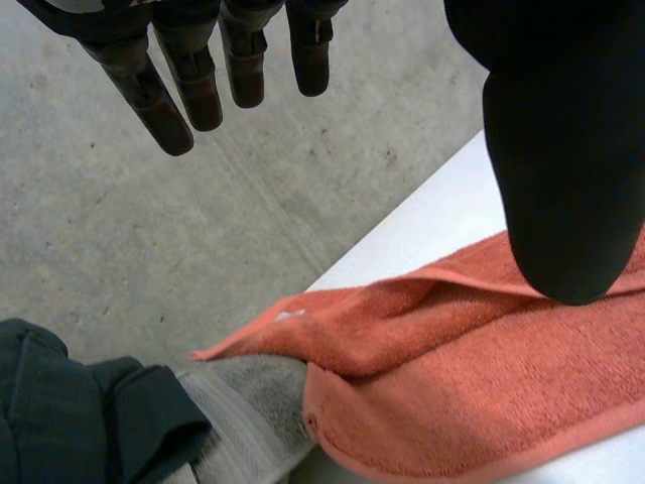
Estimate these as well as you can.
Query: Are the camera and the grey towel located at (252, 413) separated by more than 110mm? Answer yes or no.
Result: Yes
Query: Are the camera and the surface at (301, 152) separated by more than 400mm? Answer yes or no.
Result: Yes
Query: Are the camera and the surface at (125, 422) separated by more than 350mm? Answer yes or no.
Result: No
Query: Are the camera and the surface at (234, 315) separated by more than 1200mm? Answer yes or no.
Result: No
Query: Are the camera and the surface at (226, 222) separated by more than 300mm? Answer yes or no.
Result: Yes
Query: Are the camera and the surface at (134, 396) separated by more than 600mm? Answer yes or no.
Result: No
